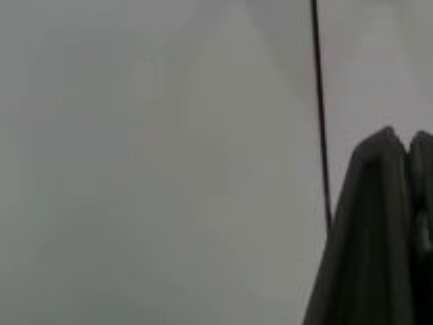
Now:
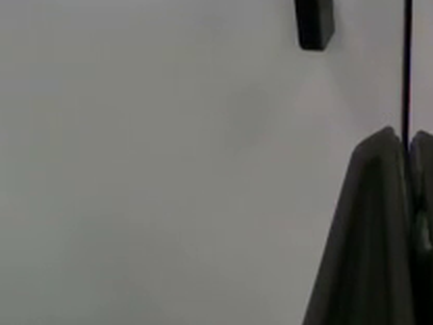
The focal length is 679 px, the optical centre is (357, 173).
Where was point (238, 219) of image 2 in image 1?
[178, 154]
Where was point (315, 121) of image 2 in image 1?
[239, 54]
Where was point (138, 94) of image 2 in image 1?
[81, 40]
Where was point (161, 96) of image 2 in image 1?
[102, 40]
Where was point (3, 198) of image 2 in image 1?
out of view
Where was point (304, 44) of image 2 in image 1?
out of view
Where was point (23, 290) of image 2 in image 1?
out of view
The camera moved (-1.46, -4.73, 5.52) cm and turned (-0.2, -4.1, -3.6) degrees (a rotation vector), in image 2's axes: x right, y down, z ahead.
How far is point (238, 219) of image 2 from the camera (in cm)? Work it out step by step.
In image 1: (178, 154)
Lens distortion: small
With the camera's turn undone = (178, 154) rotated by (0.2, 4.1, 3.6) degrees = (231, 142)
Disparity in y = 142 - 219 = -77 px
Pixels from centre = 142 - 173 = -31 px
Depth = (focal length × move down - pixels from centre × move ahead) / disparity = (679 × (-4.73) - (-31) × 5.52) / (-77) = (-3211.67 - (-171.12)) / (-77) = -3040.55 / (-77) = 39.5 cm
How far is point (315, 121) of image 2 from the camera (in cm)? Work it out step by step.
In image 1: (239, 54)
Lens distortion: small
With the camera's turn undone = (239, 54) rotated by (0.2, 4.1, 3.6) degrees = (296, 47)
Disparity in y = 47 - 121 = -74 px
Pixels from centre = 47 - 173 = -126 px
Depth = (focal length × move down - pixels from centre × move ahead) / disparity = (679 × (-4.73) - (-126) × 5.52) / (-74) = (-3211.67 - (-695.52)) / (-74) = -2516.15 / (-74) = 34.0 cm
